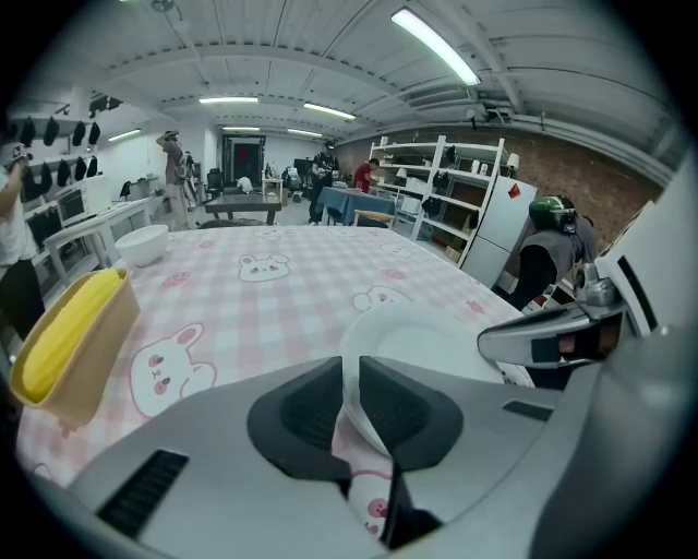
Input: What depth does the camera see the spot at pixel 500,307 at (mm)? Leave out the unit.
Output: 254
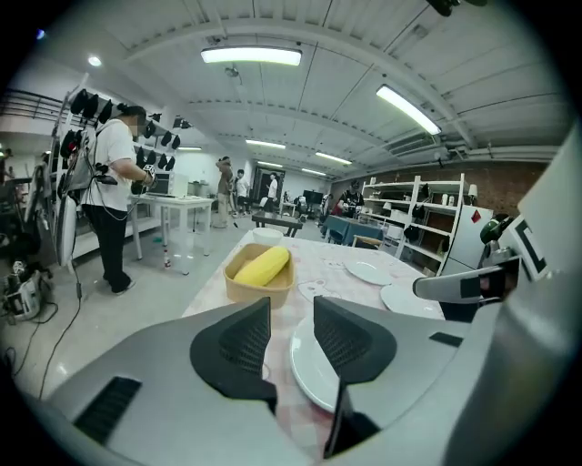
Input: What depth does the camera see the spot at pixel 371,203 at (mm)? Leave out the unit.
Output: 3909
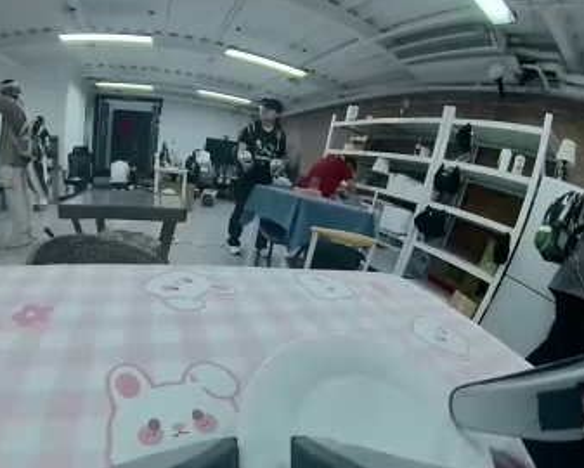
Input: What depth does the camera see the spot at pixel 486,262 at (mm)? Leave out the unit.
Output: 2214
